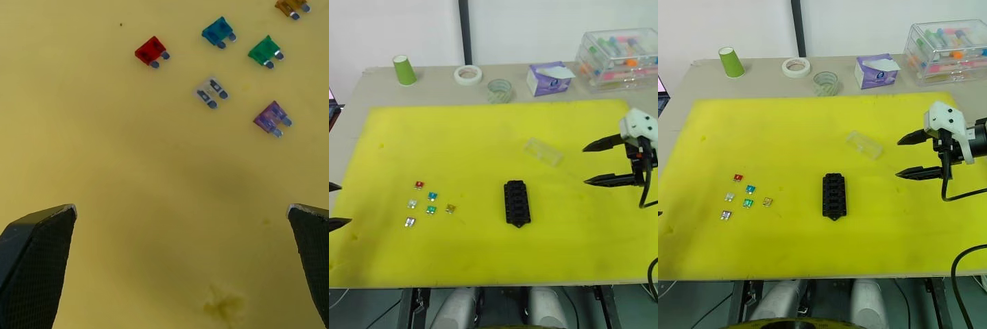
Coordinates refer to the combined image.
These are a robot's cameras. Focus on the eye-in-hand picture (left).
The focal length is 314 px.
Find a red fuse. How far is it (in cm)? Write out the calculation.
Pixel: (151, 52)
Edge pixels: (143, 62), (163, 45)
Span in pixels = sqrt((163 - 143)^2 + (62 - 45)^2) = 26 px
True span: about 1.9 cm
Depth = focal length * true span / span in pixels = 314 * 1.9 / 26 = 22.9 cm
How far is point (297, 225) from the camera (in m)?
0.096
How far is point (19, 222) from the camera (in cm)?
7.6
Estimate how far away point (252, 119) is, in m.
0.196
